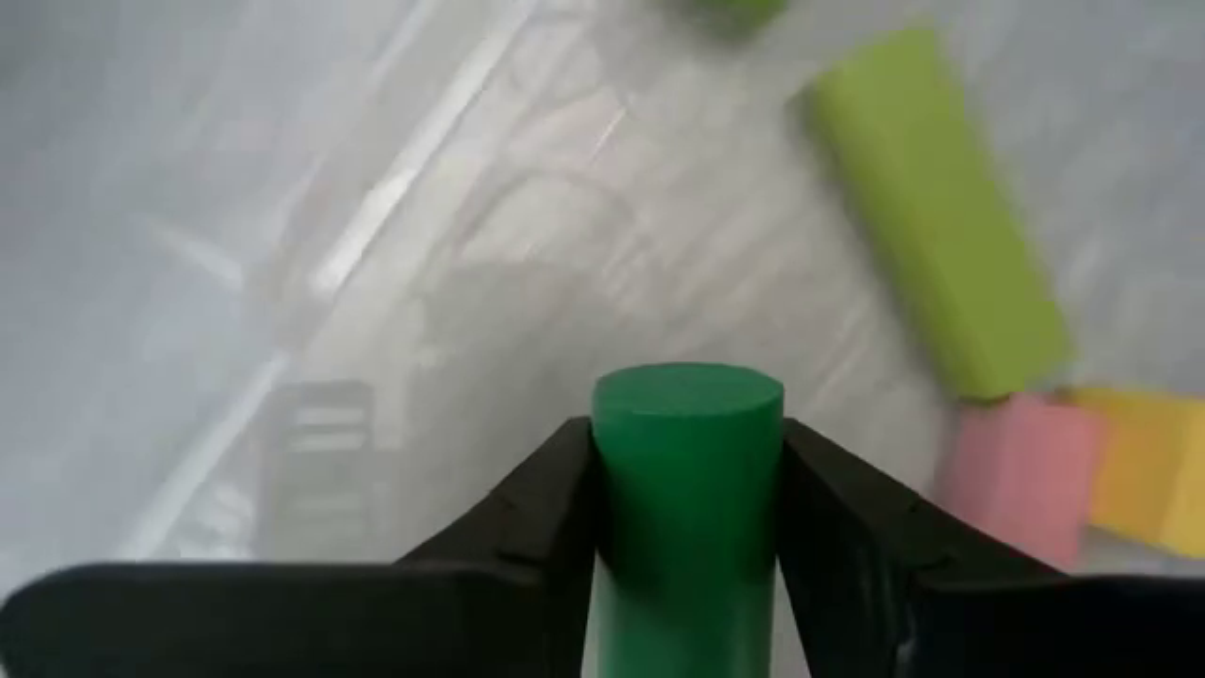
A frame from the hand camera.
Which side of the image centre has room free of the yellow cube at (1149, 492), left or right? Answer in JSON.

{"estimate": "left"}

Which way in the image would the lime bar at (906, 144) need to slide to cover the yellow cube at (1149, 492), right or left? Answer in JSON.

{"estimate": "right"}

Reading the picture upward from its lower edge, which comes last, the yellow cube at (1149, 492) or the lime bar at (906, 144)? Answer in JSON.

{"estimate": "the lime bar"}

